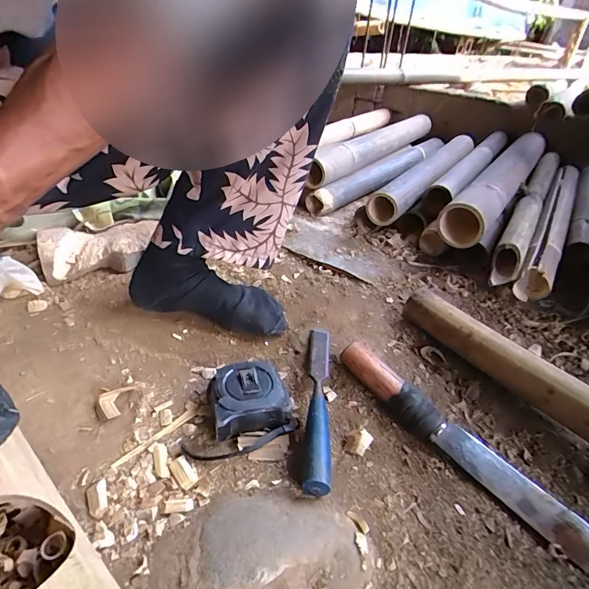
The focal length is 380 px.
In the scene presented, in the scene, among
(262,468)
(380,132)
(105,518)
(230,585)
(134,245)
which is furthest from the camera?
(380,132)

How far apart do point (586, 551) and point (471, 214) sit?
18.39 inches

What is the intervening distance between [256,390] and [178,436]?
93 mm

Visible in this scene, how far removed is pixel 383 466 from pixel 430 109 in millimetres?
1136

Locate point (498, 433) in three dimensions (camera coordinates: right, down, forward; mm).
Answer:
(234, 159, 434)

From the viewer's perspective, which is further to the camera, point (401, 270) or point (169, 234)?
point (401, 270)

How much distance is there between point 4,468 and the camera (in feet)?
0.919

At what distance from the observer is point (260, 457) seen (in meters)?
0.384

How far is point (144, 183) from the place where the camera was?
44.2 cm

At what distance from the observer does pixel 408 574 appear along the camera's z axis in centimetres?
31.5

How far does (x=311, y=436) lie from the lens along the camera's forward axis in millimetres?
376

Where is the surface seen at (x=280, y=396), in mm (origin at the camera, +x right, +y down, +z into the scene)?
(-16, 110, 409)

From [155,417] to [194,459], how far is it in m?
0.068

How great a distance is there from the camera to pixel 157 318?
54.9 centimetres

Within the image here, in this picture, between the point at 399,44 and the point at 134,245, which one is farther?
the point at 399,44

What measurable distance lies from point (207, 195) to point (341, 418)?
0.308 m

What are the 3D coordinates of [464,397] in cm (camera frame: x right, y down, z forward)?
(21.3, 12.9, 47.5)

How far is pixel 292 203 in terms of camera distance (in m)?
0.492

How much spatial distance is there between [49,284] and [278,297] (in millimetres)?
356

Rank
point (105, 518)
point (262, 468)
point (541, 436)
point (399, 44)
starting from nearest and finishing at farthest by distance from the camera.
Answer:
point (105, 518), point (262, 468), point (541, 436), point (399, 44)

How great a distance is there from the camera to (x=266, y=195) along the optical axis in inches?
19.06

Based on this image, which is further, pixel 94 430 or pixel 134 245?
pixel 134 245

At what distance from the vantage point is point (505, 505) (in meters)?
0.369
